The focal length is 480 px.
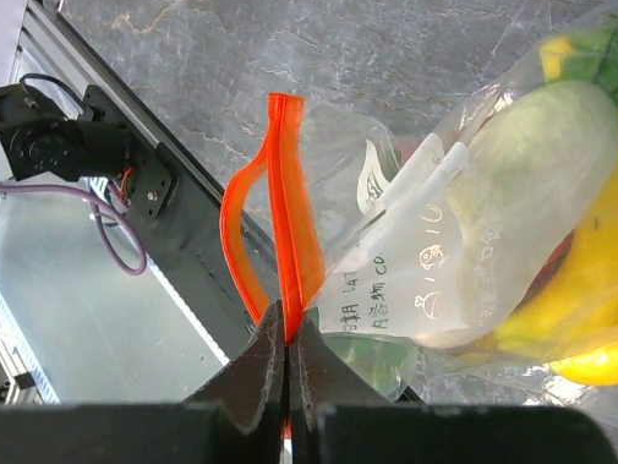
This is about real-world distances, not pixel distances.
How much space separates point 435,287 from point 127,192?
1.492 ft

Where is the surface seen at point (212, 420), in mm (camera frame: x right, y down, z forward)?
(-7, 14, 34)

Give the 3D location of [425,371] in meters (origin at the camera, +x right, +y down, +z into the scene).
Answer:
(0.089, 0.107, 0.363)

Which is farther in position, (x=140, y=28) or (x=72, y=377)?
(x=72, y=377)

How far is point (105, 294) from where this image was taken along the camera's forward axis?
2.029 ft

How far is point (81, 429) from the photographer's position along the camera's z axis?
0.106 ft

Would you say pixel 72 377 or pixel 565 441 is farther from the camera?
pixel 72 377

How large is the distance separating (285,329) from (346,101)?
300mm

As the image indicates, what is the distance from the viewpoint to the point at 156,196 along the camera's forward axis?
1.731 ft

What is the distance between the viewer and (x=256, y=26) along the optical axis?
43.8 centimetres

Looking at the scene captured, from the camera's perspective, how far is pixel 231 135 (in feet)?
1.527

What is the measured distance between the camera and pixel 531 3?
1.005ft

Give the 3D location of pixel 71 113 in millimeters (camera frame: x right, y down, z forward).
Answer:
(-316, -158, 631)

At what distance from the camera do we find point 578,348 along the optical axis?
22.7cm

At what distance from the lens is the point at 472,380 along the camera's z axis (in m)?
0.343

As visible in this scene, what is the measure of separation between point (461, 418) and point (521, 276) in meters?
0.185

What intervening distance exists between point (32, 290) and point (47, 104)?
404mm

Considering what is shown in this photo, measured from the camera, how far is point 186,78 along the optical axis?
1.632ft

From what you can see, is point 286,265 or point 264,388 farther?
point 286,265

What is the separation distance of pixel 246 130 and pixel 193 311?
0.203 m

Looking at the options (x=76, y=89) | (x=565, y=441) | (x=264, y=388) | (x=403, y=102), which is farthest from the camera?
(x=76, y=89)

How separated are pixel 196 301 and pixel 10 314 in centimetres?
49.9

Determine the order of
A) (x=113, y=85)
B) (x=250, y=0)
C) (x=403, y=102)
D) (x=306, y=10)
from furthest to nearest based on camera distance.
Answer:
(x=113, y=85) → (x=250, y=0) → (x=306, y=10) → (x=403, y=102)
